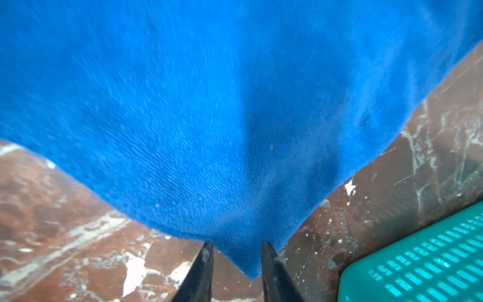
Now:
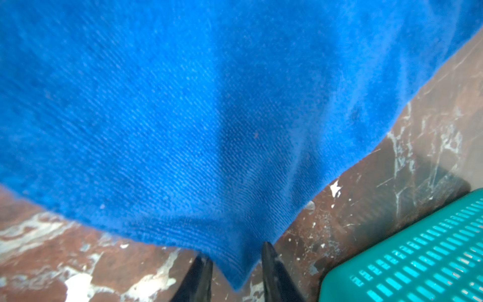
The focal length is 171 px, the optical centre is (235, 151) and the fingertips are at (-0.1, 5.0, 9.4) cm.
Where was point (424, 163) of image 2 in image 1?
[447, 160]
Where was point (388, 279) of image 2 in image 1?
[408, 274]
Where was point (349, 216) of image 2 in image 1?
[366, 213]
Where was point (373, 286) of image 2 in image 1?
[392, 280]
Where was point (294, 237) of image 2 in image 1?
[311, 233]
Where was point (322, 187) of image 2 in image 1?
[335, 187]
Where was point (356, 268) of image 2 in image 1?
[375, 264]
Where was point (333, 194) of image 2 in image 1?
[348, 193]
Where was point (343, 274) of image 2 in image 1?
[361, 269]
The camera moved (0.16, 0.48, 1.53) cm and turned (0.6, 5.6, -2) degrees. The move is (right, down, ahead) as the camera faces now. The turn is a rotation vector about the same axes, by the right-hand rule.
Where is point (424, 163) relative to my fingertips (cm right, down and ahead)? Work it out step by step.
In image 1: (447, 160)
Lens distortion: small
Corrected for the turn = (447, 160) rotated by (-0.6, -5.6, 2) degrees = (409, 167)
Parallax in x = 409 - 424 = -15 px
Pixels from centre = 409 - 235 = 174 px
Depth = (focal length × move right - pixels from centre × move ahead) / parallax = (171 × 0.16 - 174 × 1.53) / (-15) = (27.36 - 266.22) / (-15) = -238.86 / (-15) = 15.9 cm
Right of the camera ≈ 17.7 cm
Down from the camera ≈ 1.0 cm
Offset = (right, down, depth) - fingertips = (17.7, 1.0, 15.9) - (-0.1, 5.0, 9.4) = (17.8, -4.0, 6.5) cm
Between the fingers? no
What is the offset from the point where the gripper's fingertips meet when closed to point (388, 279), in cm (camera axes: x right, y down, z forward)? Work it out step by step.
In image 1: (408, 274)
Lens distortion: small
Corrected for the turn = (408, 274) rotated by (-0.6, -5.6, 2) degrees = (374, 271)
Parallax in x = 374 - 388 = -14 px
Pixels from centre = 374 - 235 = 139 px
Depth = (focal length × move right - pixels from centre × move ahead) / parallax = (171 × 0.16 - 139 × 1.53) / (-14) = (27.36 - 212.67) / (-14) = -185.31 / (-14) = 13.2 cm
Right of the camera ≈ 11.9 cm
Down from the camera ≈ 9.2 cm
Offset = (right, down, depth) - fingertips = (11.9, 9.2, 13.2) - (-0.1, 5.0, 9.4) = (12.0, 4.2, 3.8) cm
Between the fingers? no
